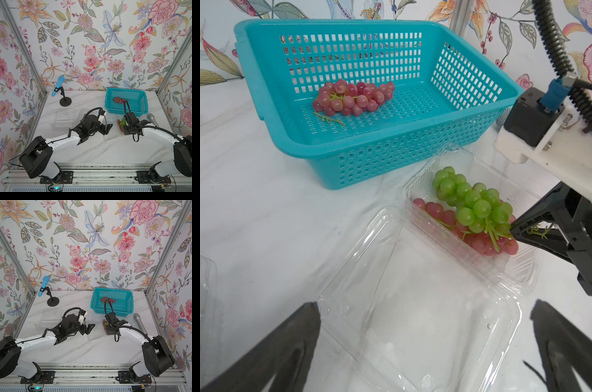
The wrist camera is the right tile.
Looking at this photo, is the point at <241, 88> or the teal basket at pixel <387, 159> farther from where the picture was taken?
point at <241, 88>

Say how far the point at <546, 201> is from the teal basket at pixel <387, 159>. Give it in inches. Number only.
7.6

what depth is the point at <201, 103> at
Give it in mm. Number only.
375

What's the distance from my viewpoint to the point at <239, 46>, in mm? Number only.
284

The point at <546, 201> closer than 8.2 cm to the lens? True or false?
False

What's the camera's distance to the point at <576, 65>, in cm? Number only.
43.6

